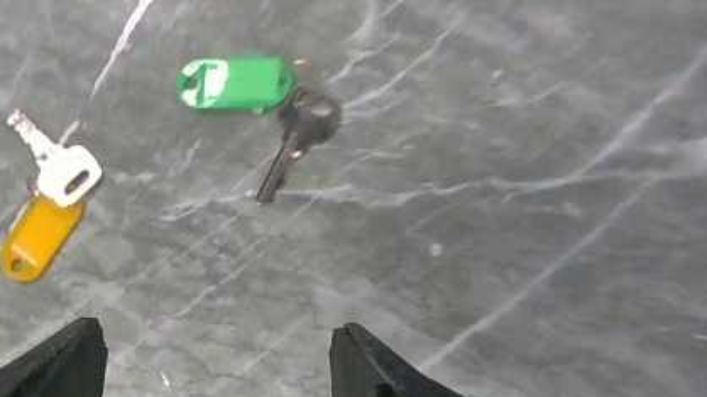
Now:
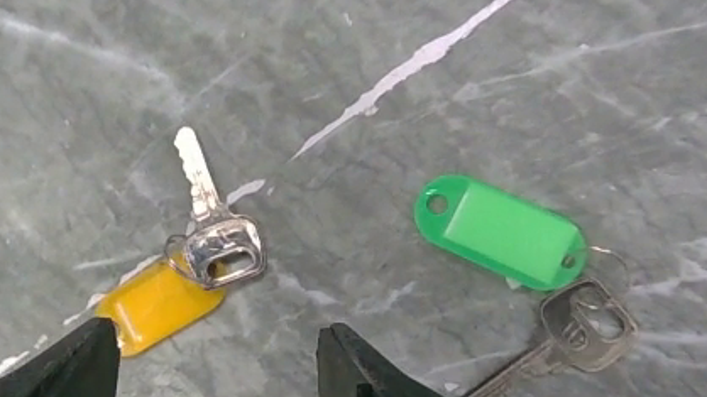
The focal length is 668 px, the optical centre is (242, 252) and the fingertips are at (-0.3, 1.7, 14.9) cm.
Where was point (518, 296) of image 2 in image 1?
[264, 117]
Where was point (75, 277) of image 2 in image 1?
out of view
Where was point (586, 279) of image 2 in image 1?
[297, 87]
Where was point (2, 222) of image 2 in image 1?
out of view
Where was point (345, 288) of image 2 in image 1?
[158, 163]
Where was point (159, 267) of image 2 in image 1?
[32, 209]
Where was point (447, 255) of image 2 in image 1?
[211, 112]
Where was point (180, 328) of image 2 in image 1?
[62, 242]
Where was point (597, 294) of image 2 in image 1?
[308, 94]
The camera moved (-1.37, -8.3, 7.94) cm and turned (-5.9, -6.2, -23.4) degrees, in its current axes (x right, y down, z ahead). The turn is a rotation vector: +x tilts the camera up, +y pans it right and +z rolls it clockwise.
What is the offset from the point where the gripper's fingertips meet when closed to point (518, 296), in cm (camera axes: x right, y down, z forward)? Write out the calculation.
Match in image 1: (264, 117)
Lens distortion: small
Without the rotation = (264, 117) rotated by (5.9, 6.2, 23.4) degrees = (405, 79)
Parallax in y = 79 − 296 = -217 px
Pixels from centre = 79 − 252 = -173 px
Depth = (focal length × move down − pixels from centre × move ahead) ÷ parallax = (668 × (-8.3) − (-173) × 7.94) ÷ (-217) = (-5544.4 − (-1373.62)) ÷ (-217) = -4170.78 ÷ (-217) = 19.2 cm
Right of the camera = (x − centre x) × depth ÷ focal length = (518 − 242) × 19.2 ÷ 668 = 7.9 cm
Down from the camera = (y − centre y) × depth ÷ focal length = (296 − 252) × 19.2 ÷ 668 = 1.3 cm
Offset = (right, down, depth) − fingertips = (7.9, 1.3, 19.2) − (-0.3, 1.7, 14.9) = (8.2, -0.4, 4.3) cm
Between the fingers? no
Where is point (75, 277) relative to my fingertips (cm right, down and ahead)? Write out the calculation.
Match in image 1: out of view, so can't triangulate
Depth by eye ≈ 22.5 cm
Right of the camera = (x − centre x) × depth ÷ focal length = (75 − 242) × 22.5 ÷ 668 = -5.6 cm
Down from the camera = (y − centre y) × depth ÷ focal length = (277 − 252) × 22.5 ÷ 668 = 0.8 cm
Offset = (right, down, depth) − fingertips = (-5.6, 0.8, 22.5) − (-0.3, 1.7, 14.9) = (-5.3, -0.9, 7.6) cm
Between the fingers? no
